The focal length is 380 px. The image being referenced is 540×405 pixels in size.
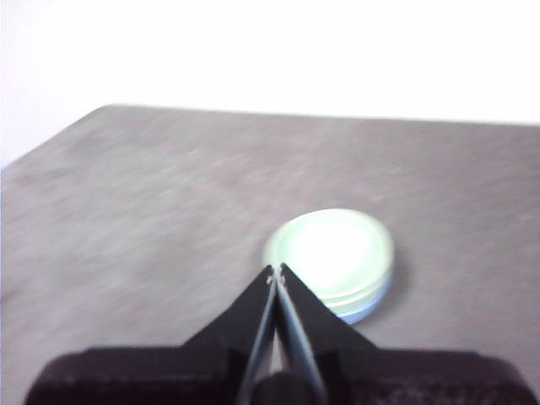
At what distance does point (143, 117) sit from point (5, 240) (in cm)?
44.1

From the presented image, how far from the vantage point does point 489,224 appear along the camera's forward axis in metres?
0.531

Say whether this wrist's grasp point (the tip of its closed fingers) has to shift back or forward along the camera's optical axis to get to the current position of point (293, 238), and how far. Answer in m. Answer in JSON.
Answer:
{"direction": "forward", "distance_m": 0.345}

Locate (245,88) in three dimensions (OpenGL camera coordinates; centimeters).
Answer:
(-7.3, 26.1, -87.7)

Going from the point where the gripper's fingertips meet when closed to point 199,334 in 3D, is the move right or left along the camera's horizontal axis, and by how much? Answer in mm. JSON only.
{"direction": "left", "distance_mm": 17}

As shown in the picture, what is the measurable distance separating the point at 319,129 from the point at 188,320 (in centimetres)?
48.9

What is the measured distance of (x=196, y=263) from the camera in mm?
553

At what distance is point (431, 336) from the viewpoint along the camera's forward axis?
16.53 inches

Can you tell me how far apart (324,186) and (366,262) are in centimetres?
22.5

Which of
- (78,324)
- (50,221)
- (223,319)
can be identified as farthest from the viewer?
(50,221)

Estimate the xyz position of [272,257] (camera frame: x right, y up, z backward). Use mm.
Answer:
(-5, -68, -459)

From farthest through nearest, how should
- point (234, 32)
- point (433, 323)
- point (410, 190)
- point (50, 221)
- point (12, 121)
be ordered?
point (12, 121) > point (234, 32) > point (50, 221) > point (410, 190) > point (433, 323)

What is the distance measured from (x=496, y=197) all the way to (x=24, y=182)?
88.1 cm

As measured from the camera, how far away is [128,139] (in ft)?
2.913

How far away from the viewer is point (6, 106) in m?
1.134

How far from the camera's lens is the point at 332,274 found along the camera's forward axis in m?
0.456

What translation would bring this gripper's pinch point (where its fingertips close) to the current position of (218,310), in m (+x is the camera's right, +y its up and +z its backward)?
(-0.073, -0.114, -0.350)

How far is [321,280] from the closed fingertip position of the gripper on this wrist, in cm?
33.2

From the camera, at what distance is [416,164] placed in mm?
661

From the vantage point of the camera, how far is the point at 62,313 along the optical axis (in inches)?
20.24

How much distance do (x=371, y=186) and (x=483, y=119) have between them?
0.955 ft

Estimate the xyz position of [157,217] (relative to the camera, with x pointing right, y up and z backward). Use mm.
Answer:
(-203, -27, -649)

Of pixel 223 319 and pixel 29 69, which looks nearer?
pixel 223 319

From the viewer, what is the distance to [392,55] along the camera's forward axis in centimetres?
71.7

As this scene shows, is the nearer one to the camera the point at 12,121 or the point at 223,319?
the point at 223,319

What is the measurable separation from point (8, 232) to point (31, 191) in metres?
0.120

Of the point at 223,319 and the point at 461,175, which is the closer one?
the point at 223,319
